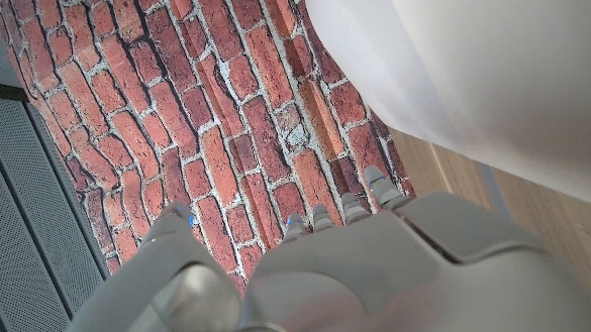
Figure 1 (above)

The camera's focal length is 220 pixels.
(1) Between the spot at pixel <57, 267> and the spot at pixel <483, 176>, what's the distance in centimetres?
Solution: 165.1
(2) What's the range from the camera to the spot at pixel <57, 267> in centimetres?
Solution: 106.7
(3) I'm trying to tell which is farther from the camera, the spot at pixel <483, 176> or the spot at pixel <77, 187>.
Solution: spot at pixel <77, 187>
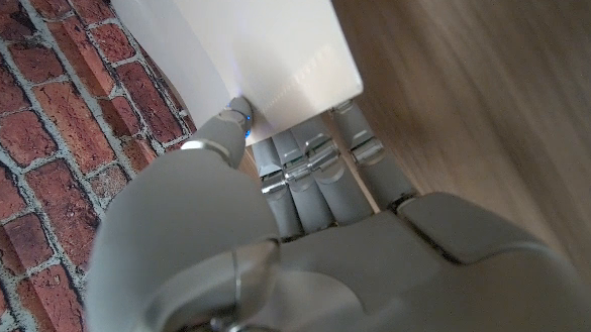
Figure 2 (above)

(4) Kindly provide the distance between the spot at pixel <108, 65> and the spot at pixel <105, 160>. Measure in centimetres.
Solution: 20.1
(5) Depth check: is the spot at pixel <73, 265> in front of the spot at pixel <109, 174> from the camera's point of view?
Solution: yes
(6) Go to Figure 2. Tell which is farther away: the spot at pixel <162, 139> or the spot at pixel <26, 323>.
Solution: spot at pixel <162, 139>
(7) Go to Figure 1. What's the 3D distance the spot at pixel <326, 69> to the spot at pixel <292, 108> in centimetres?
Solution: 11.2
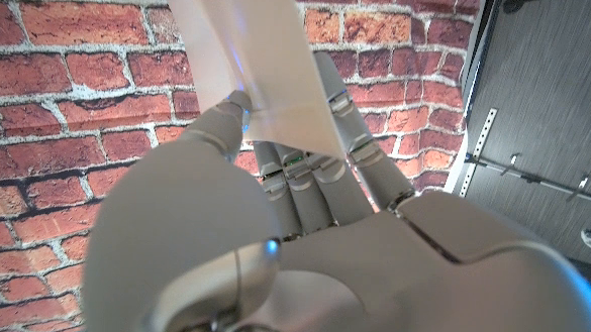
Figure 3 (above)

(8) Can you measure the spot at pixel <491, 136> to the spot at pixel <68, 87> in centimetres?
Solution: 199.1
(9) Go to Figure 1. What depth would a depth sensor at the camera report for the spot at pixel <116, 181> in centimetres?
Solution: 63.7
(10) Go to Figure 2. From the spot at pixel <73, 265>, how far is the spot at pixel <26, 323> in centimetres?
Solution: 8.0
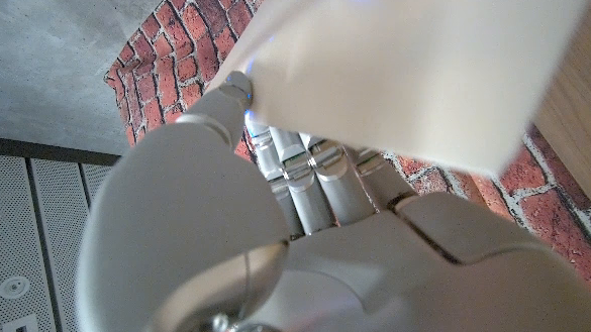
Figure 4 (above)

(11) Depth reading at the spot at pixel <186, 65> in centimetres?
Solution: 67.1
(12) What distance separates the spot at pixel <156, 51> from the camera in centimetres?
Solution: 74.7
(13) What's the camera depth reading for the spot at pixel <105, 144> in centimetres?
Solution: 129.4
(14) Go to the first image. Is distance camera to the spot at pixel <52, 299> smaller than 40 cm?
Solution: no
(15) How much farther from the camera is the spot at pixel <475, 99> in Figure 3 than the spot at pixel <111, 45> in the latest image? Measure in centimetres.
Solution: 64.5
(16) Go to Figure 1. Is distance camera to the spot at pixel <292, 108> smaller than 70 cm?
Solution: yes
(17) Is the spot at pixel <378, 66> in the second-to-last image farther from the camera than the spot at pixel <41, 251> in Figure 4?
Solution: no
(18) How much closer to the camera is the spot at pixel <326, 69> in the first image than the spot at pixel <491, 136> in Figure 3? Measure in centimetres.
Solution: 95.5
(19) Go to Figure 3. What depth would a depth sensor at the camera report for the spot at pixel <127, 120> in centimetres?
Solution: 46.9
